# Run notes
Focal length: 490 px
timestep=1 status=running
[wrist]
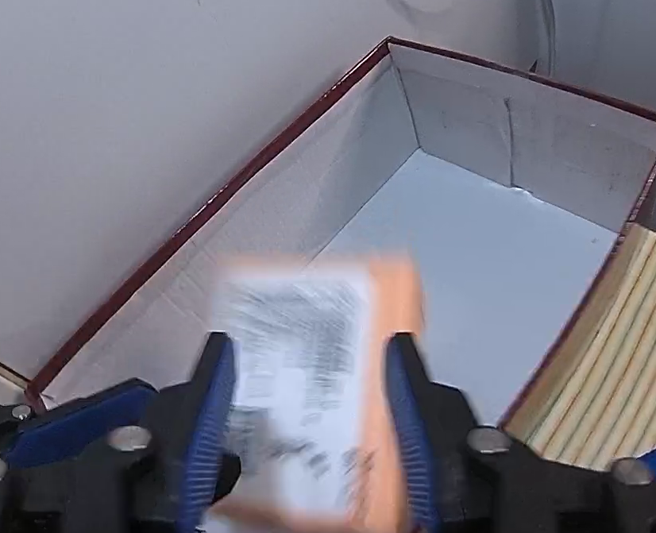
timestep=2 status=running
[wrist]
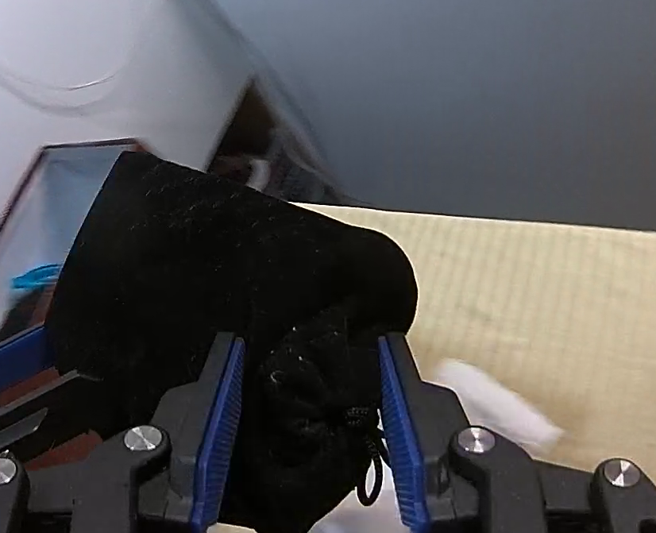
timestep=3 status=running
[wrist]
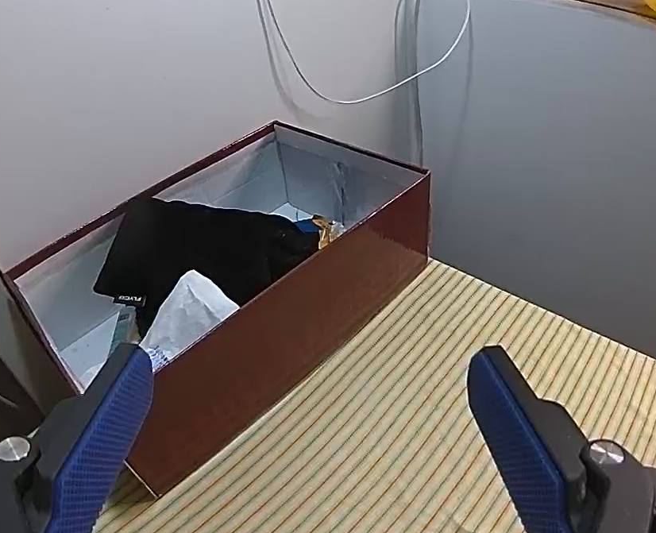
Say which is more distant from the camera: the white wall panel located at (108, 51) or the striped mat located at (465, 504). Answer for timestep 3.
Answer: white wall panel
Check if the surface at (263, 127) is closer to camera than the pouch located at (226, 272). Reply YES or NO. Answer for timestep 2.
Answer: NO
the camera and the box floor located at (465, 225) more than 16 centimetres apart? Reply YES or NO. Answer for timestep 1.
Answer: YES
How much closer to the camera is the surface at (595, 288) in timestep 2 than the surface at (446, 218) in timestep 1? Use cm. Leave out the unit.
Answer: 7.7
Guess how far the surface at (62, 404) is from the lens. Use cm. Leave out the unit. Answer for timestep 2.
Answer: 13.0
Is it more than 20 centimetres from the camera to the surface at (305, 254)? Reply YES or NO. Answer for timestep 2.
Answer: NO
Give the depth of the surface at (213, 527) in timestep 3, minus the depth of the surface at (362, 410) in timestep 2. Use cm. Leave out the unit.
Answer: 16.5
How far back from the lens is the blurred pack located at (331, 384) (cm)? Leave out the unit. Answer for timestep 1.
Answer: 11.5
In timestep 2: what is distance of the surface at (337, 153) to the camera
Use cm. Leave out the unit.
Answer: 87.6
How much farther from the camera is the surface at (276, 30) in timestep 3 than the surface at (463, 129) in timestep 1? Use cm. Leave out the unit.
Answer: 16.9
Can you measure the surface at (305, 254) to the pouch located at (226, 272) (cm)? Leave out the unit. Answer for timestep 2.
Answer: 2.4
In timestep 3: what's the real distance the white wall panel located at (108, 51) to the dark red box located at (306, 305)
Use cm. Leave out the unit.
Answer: 25.5
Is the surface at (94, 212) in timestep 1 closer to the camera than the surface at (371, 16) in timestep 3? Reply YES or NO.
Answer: YES
